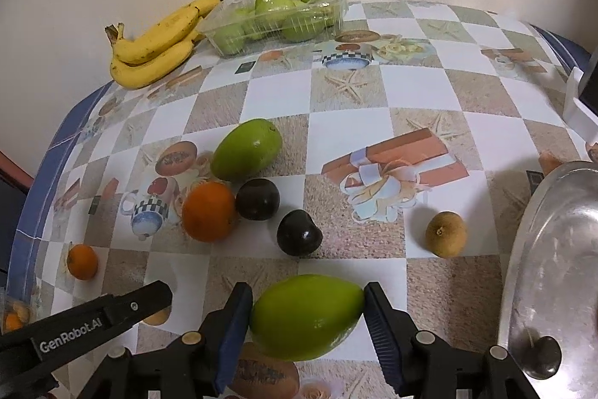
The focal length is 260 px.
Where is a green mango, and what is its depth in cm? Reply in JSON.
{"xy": [305, 316], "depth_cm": 9.9}
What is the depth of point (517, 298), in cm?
11.4
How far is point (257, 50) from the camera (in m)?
0.270
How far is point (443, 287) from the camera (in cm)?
13.5
